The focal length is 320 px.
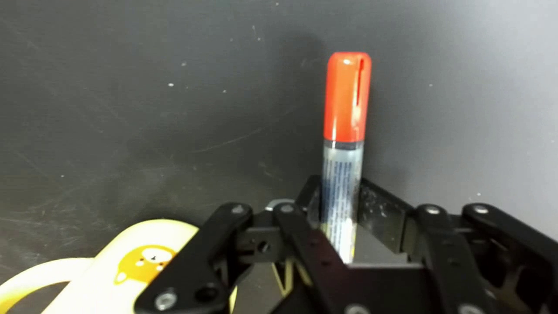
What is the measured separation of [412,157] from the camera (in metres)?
0.171

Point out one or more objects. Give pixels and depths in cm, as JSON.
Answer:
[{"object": "black bench", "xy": [108, 130], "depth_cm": 18.2}, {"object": "red marker", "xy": [342, 161], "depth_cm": 14.4}]

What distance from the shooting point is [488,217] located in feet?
0.378

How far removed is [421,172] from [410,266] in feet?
0.309

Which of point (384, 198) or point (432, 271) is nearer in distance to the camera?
point (432, 271)

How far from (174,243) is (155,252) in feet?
0.042

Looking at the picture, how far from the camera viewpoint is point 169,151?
183 mm

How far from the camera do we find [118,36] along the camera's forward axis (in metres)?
0.161

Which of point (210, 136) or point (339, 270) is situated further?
point (210, 136)

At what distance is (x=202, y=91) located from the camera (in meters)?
0.168

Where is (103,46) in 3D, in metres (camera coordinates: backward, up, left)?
(-0.164, 0.056, 0.089)

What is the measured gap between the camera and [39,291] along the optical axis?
0.788 ft

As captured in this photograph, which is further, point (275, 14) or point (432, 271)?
point (275, 14)

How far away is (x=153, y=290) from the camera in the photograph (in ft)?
0.274

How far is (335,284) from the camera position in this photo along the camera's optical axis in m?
0.078

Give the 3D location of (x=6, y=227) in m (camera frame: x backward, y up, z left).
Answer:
(-0.218, -0.048, 0.185)

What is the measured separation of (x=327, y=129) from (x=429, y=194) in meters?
0.078

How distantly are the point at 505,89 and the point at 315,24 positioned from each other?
0.096 meters
